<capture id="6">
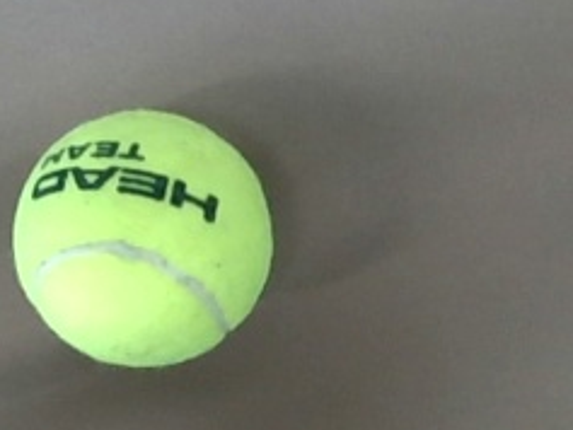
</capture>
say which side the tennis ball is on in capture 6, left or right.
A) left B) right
A
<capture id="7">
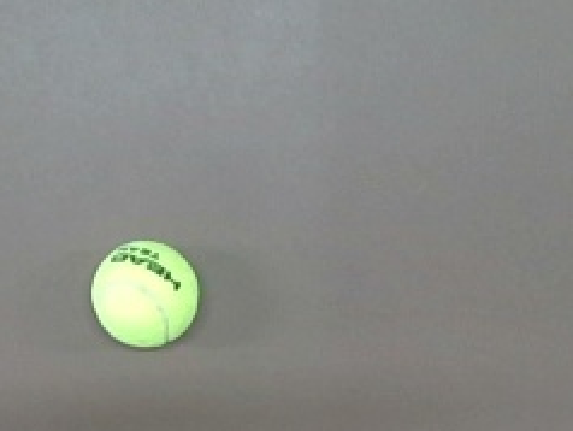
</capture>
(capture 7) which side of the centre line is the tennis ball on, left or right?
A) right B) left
B
